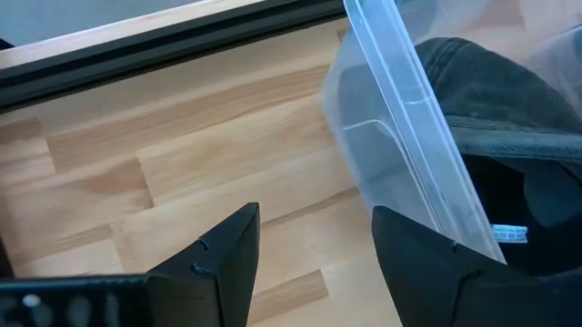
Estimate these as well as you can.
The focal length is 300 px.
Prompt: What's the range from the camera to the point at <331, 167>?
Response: 25.4 cm

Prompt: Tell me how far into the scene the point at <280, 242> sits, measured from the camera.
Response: 24.2 cm

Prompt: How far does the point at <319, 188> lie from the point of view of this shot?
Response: 25.1 cm

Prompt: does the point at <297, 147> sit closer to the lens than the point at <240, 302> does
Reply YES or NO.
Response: NO

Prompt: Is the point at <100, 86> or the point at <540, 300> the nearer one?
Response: the point at <540, 300>

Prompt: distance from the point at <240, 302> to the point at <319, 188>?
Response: 17.7 cm

